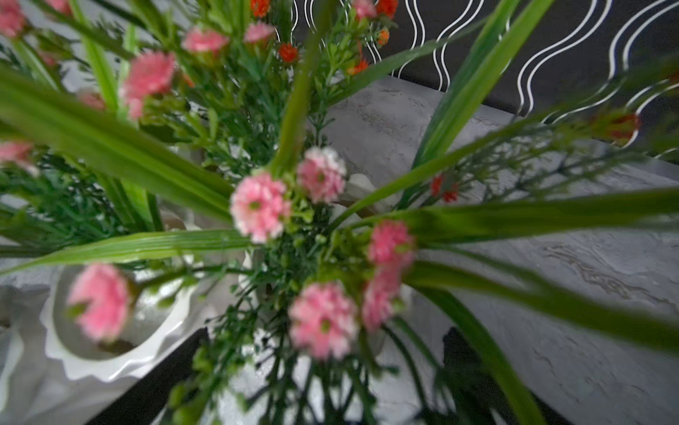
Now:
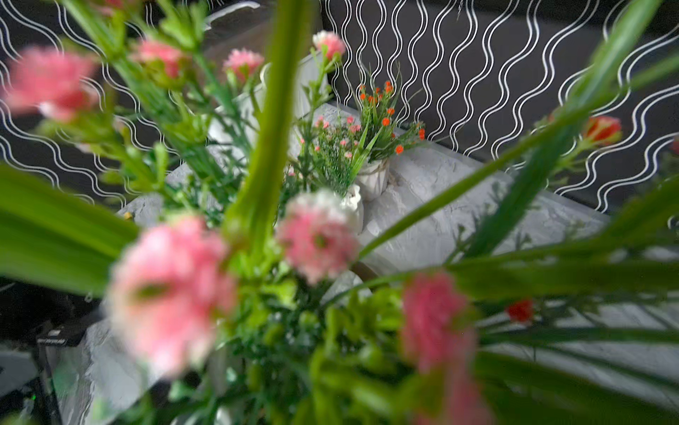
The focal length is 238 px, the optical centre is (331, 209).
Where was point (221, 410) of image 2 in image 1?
moved
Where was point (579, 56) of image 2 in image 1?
out of view
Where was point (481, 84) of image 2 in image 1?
out of view
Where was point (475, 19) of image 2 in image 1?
out of view
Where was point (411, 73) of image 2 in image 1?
out of view
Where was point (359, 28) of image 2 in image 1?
out of view
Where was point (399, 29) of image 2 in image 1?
out of view
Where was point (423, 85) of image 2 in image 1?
out of view
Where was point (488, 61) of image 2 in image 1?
out of view
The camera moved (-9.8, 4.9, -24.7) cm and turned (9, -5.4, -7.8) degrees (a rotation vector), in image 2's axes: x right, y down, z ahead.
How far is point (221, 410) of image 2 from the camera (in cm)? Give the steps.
In image 1: it moved, so can't triangulate
Depth ≈ 6.7 cm
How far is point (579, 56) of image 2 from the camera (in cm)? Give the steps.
In image 1: out of view, so can't triangulate
Depth ≈ 31.9 cm
